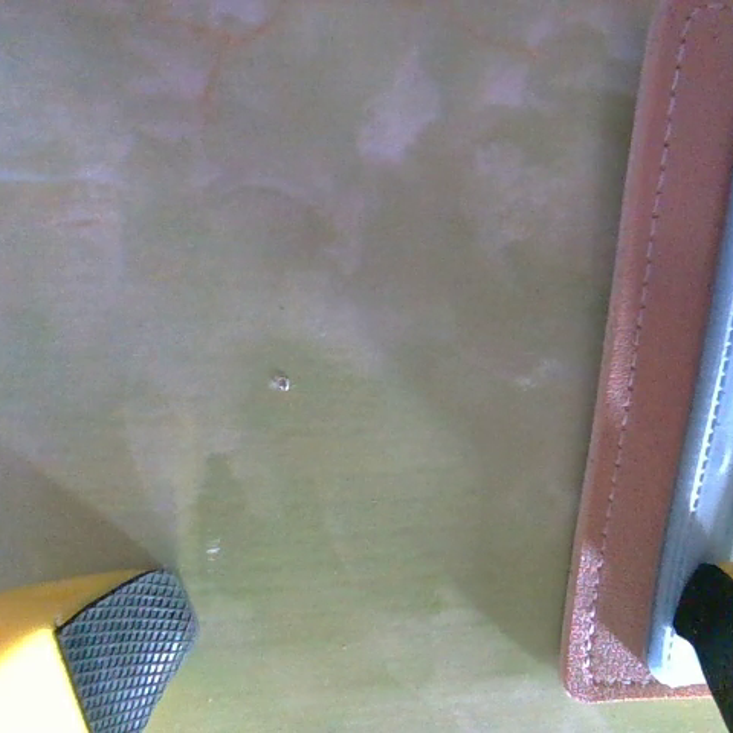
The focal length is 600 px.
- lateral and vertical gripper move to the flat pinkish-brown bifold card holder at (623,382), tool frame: Right 0.028m / up 0.028m.
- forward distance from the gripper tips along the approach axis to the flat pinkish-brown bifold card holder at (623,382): 0.007m.
